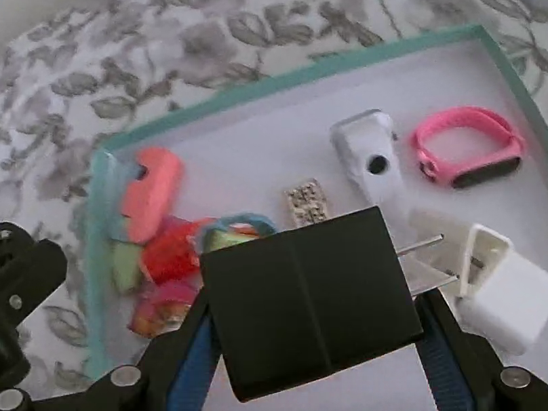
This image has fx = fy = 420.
To bring the tray at pixel (546,123) to the middle of the view, should the viewport pan right or left? -> right
Relative to the black charger block at pixel (312,309), does the white charger at pixel (509,292) belong to the foreground or the background of the shot? -> the background
If someone said the black charger block at pixel (312,309) is farther from the camera than the white charger at pixel (509,292), would they be wrong or right? -> wrong
If the black charger block at pixel (312,309) drifted to the left in the image, would it gain clearance from the white charger at pixel (509,292)? -> yes
Which way, left or right in the image, would the black charger block at pixel (312,309) be shoved if the white charger at pixel (509,292) were pushed straight into it? -> left
